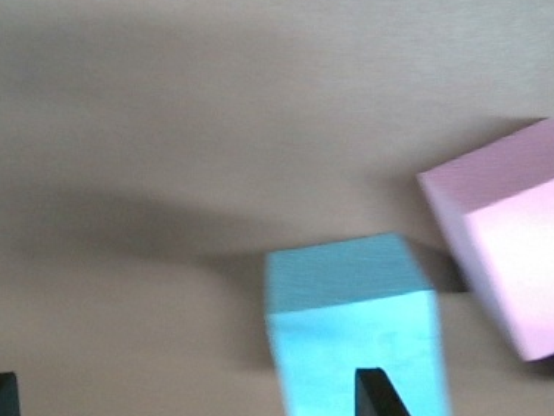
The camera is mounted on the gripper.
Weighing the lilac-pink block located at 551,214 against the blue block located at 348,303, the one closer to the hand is the blue block.
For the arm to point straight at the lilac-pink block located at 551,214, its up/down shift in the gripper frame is 40 mm up.
